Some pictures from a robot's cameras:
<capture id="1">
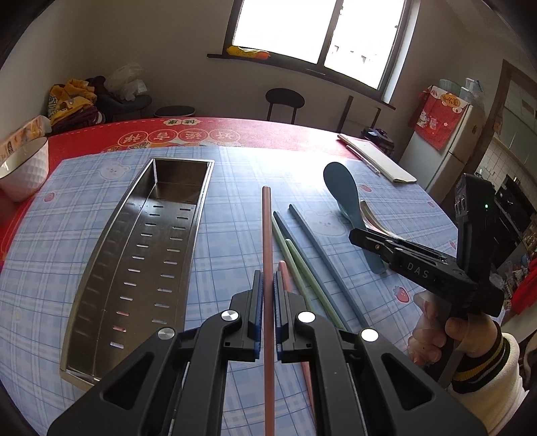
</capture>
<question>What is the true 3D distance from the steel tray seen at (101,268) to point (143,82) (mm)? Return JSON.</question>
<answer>{"result_mm": 1222}</answer>
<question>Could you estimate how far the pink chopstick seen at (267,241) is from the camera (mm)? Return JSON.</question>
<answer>{"result_mm": 139}</answer>
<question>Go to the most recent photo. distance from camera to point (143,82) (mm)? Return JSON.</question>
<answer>{"result_mm": 819}</answer>
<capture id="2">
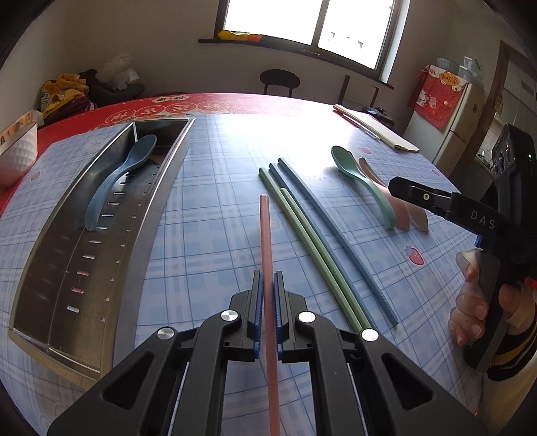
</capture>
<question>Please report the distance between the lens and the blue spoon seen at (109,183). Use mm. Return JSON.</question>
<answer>{"result_mm": 152}</answer>
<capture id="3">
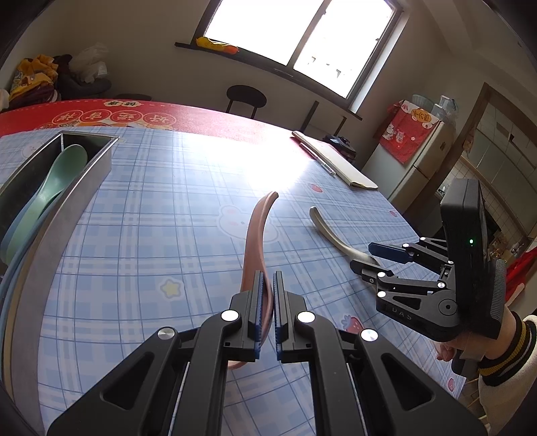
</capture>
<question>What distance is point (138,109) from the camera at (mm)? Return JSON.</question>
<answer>{"result_mm": 335}</answer>
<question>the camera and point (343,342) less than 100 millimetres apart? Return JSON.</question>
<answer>{"result": true}</answer>
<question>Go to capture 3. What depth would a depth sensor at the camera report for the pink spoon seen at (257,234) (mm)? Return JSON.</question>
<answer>{"result_mm": 143}</answer>
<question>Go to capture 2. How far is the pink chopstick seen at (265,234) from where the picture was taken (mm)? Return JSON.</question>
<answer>{"result_mm": 134}</answer>
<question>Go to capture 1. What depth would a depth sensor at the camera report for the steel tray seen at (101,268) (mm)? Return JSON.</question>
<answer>{"result_mm": 138}</answer>
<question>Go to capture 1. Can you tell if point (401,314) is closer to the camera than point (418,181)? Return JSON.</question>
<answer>{"result": true}</answer>
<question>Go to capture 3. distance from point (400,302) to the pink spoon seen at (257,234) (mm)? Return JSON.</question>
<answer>{"result_mm": 130}</answer>
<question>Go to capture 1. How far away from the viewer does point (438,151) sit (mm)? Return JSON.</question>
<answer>{"result_mm": 1214}</answer>
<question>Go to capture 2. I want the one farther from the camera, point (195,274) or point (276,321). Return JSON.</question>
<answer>{"result": "point (195,274)"}</answer>
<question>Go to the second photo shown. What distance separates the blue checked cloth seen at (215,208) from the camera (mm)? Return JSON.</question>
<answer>{"result_mm": 184}</answer>
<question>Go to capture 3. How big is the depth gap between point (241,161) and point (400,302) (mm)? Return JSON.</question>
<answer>{"result_mm": 184}</answer>
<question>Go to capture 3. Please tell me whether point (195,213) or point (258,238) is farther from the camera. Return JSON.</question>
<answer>{"result": "point (195,213)"}</answer>
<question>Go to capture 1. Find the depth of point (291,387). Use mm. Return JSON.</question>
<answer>{"result_mm": 130}</answer>
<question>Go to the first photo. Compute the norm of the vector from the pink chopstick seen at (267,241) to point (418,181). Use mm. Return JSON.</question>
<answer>{"result_mm": 1927}</answer>
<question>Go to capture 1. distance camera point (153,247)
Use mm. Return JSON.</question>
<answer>{"result_mm": 198}</answer>
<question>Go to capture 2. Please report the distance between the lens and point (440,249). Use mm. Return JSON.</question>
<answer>{"result_mm": 202}</answer>
